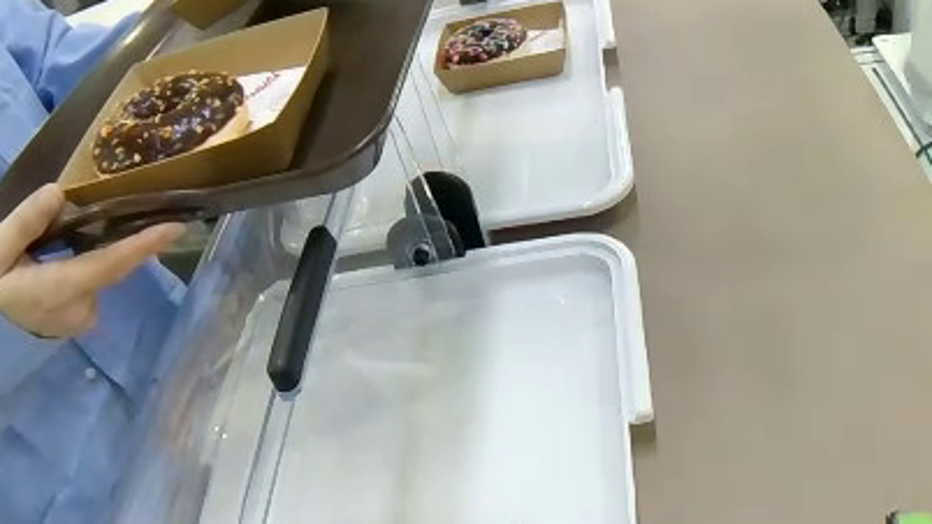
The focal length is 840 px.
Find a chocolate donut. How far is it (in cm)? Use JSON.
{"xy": [483, 40], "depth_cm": 86.0}
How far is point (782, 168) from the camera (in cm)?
68.7
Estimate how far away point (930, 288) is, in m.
0.563
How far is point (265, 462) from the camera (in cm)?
54.3
